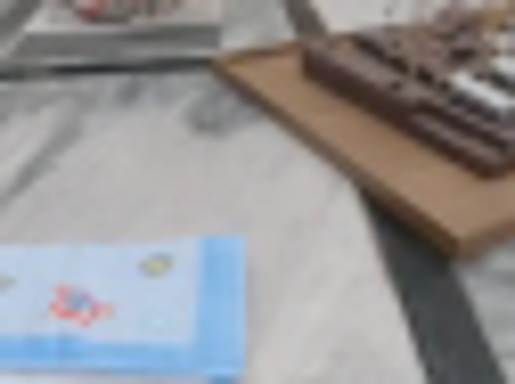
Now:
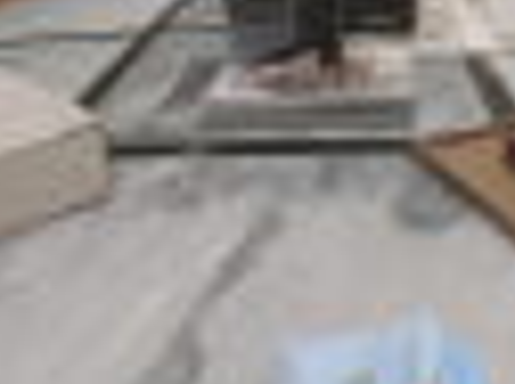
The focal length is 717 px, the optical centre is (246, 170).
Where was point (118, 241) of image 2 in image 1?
out of view
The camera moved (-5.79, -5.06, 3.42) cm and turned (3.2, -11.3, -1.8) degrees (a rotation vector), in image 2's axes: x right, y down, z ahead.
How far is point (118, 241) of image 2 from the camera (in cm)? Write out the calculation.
Match in image 1: out of view, so can't triangulate
Depth ≈ 67.7 cm
